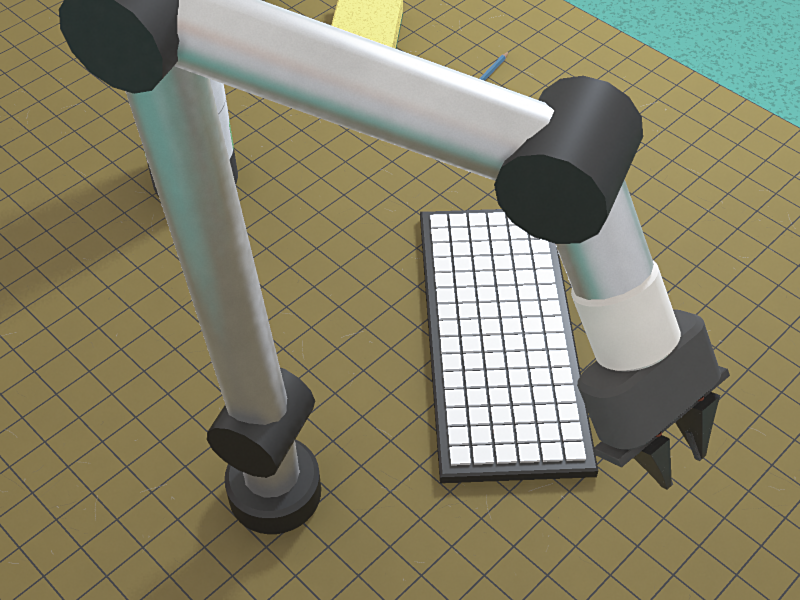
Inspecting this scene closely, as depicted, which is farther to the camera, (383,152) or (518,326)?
(383,152)

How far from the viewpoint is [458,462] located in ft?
2.919

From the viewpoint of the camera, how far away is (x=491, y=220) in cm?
106.3

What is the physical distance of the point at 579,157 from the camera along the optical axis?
0.506 m

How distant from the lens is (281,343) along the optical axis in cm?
98.9

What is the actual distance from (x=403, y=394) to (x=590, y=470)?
0.575 feet

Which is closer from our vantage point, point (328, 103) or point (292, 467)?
point (328, 103)

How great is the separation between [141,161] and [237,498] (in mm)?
444

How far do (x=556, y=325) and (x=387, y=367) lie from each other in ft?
0.516

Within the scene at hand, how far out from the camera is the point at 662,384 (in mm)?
582

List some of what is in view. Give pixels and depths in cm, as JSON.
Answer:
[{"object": "keyboard", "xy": [501, 353], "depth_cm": 96.0}]

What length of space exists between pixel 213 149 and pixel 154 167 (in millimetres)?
34

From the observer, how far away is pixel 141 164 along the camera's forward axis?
1.139m

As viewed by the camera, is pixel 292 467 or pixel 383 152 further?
pixel 383 152

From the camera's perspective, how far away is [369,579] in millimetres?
843

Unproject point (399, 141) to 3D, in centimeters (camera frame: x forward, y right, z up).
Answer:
(53.4, 0.0, 7.8)

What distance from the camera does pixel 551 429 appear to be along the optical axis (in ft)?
2.985

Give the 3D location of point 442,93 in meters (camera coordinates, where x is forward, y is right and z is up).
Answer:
(0.520, 0.020, 0.099)
